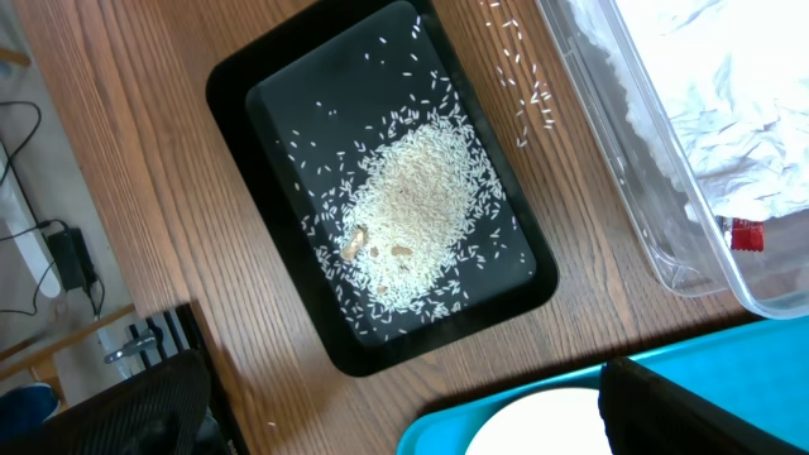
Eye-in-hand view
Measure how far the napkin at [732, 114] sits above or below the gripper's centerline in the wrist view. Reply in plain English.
Just 2.4 cm up.
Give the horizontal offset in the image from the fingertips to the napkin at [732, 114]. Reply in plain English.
From here, 20.9 cm right.
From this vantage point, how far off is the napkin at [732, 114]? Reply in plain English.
26.0 cm from the camera.
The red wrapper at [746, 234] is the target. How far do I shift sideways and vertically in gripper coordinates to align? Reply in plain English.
Shift 21.2 cm right and 4.2 cm down.
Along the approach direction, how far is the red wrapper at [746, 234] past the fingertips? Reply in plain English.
15.5 cm.
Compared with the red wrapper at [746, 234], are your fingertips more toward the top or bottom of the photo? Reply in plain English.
The fingertips are nearer the bottom of the photo than the red wrapper at [746, 234].
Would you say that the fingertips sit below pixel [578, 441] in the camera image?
No.
